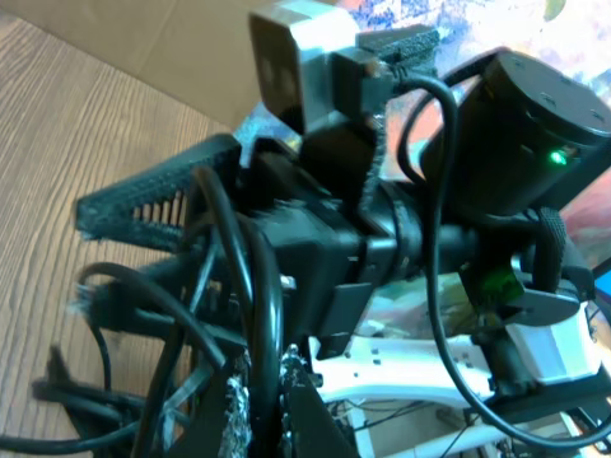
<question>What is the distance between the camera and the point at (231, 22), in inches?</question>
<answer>26.3 in</answer>
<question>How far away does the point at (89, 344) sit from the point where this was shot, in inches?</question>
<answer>16.3 in</answer>
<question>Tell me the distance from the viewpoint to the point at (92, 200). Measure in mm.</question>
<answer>161 mm</answer>
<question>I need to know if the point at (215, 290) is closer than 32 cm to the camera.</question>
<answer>Yes</answer>
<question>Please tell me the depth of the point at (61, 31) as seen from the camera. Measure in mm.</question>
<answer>640 mm</answer>
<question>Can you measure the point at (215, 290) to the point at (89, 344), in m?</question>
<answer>0.337 m</answer>
